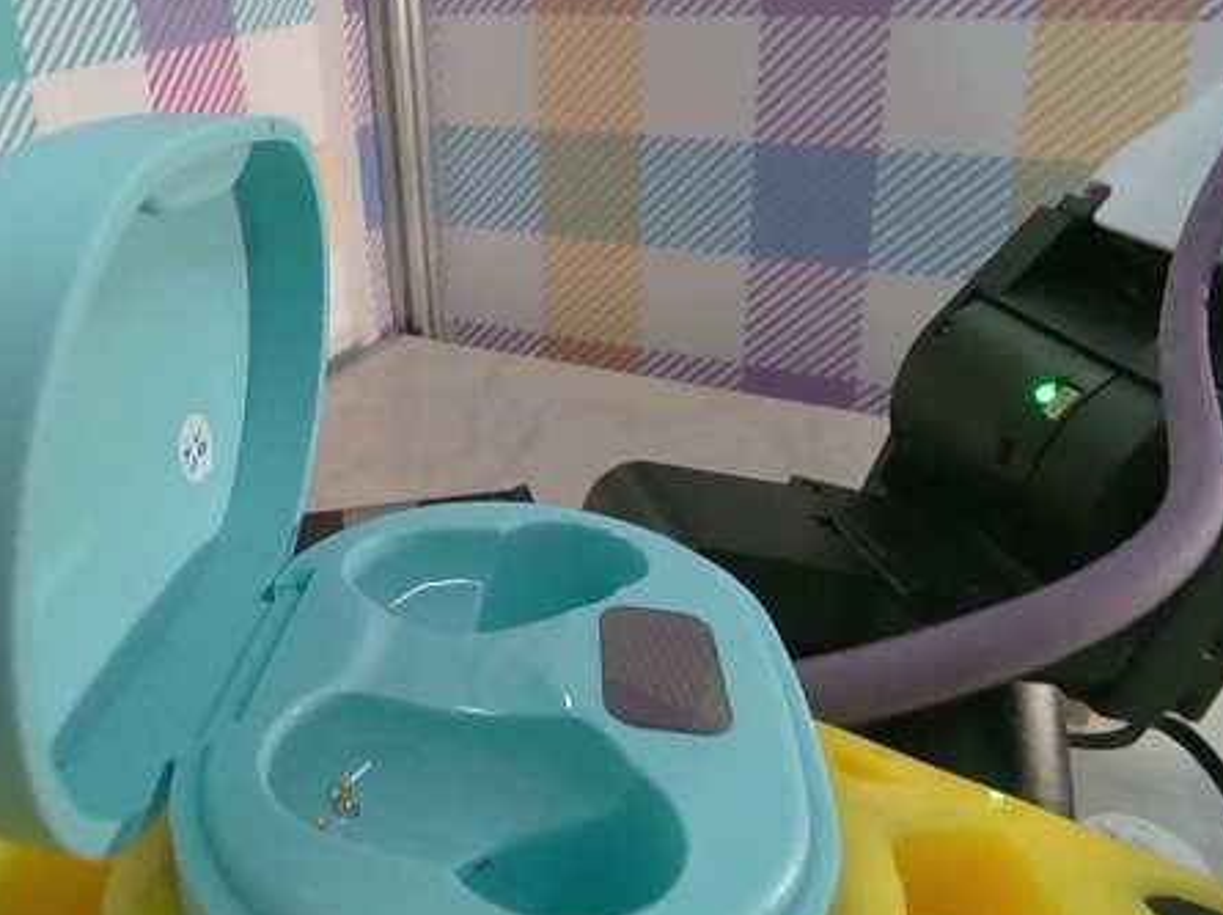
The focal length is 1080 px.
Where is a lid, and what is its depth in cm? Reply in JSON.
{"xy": [97, 397], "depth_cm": 7.2}
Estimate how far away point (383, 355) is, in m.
0.87
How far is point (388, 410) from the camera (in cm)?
77.5
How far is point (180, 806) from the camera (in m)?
0.06
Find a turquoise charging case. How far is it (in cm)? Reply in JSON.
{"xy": [482, 767], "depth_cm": 6.8}
